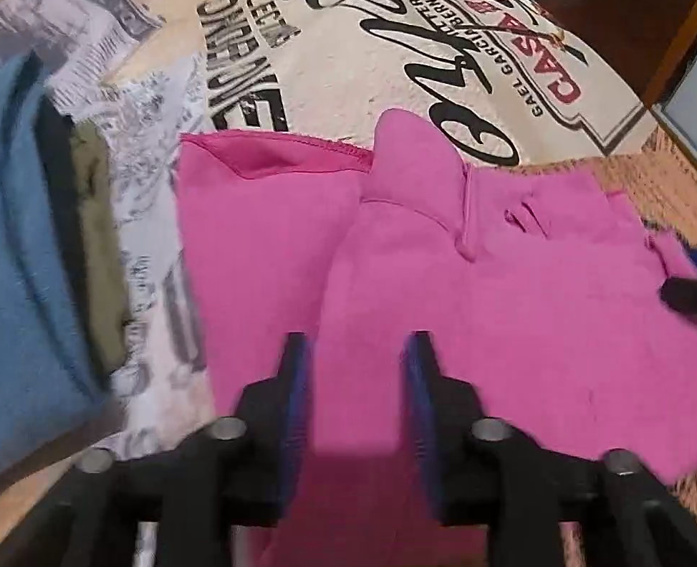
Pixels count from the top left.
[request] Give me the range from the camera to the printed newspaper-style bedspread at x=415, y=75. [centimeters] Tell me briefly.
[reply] Roughly 24.7 centimetres.
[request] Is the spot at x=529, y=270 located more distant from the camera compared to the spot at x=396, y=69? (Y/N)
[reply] N
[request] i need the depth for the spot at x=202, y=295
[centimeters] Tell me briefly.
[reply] Maybe 15.7 centimetres.
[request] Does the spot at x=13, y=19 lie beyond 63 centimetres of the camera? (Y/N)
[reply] N
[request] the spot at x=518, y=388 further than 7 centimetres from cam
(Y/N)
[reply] Y
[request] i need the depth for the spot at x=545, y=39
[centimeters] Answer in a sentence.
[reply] That's 31.1 centimetres.
